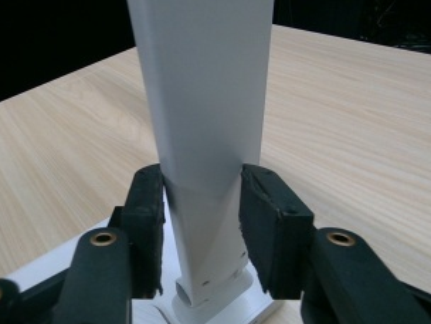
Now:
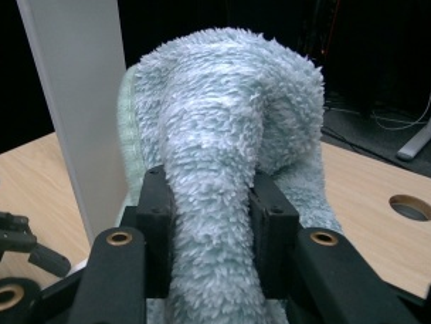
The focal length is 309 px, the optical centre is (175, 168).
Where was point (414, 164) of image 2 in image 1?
out of view
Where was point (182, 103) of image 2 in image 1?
out of view
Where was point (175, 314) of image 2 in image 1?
moved
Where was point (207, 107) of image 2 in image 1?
out of view
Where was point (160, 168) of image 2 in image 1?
moved
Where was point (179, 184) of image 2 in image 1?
moved
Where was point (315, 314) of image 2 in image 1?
on the gripper
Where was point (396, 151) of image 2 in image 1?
out of view
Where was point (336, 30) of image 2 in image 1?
out of view
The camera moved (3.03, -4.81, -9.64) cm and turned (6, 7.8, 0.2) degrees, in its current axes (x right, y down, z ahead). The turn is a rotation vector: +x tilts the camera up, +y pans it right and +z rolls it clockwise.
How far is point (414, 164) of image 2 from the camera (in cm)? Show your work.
Match in image 1: out of view, so can't triangulate
Depth ≈ 146.5 cm
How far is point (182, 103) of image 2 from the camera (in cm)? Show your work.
Match in image 1: out of view, so can't triangulate
Depth ≈ 9.4 cm
